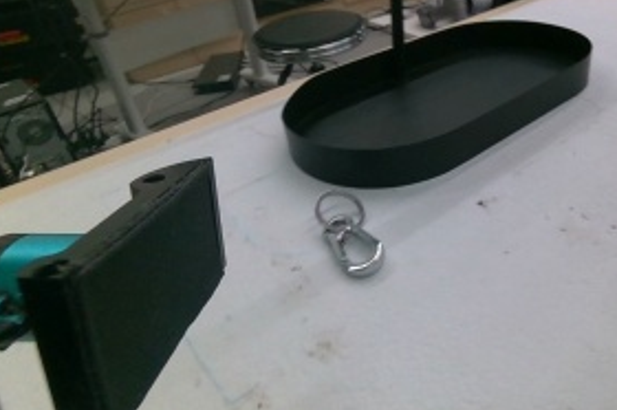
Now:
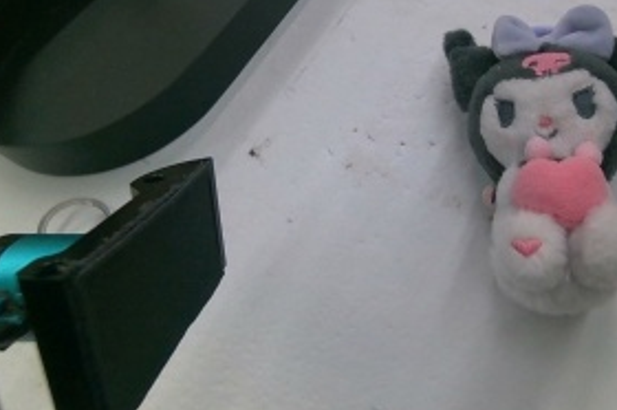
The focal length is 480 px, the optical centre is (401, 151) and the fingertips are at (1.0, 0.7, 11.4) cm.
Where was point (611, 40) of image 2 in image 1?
out of view
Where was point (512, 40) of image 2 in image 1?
out of view
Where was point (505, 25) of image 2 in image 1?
out of view
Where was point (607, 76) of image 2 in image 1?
out of view
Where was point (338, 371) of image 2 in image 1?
[537, 369]
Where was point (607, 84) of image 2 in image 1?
out of view
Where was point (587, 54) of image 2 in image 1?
out of view
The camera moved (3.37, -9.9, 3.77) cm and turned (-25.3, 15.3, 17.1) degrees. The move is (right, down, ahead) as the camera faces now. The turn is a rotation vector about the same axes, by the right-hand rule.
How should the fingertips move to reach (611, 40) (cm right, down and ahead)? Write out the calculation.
Same point in image 1: out of view, so can't triangulate
Depth by eye ≈ 19.2 cm
Right of the camera = (x - centre x) × depth / focal length = (611 - 401) × 19.2 / 480 = 8.4 cm
Down from the camera = (y - centre y) × depth / focal length = (40 - 151) × 19.2 / 480 = -4.4 cm
From the fingertips = (right, down, depth) - fingertips = (8.4, -4.4, 19.2) - (1.0, 0.7, 11.4) = (7.4, -5.1, 7.8) cm
Between the fingers? no
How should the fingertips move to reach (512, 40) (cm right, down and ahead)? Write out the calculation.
Same point in image 1: out of view, so can't triangulate
Depth by eye ≈ 19.6 cm
Right of the camera = (x - centre x) × depth / focal length = (512 - 401) × 19.6 / 480 = 4.5 cm
Down from the camera = (y - centre y) × depth / focal length = (40 - 151) × 19.6 / 480 = -4.5 cm
From the fingertips = (right, down, depth) - fingertips = (4.5, -4.5, 19.6) - (1.0, 0.7, 11.4) = (3.5, -5.2, 8.2) cm
Between the fingers? no
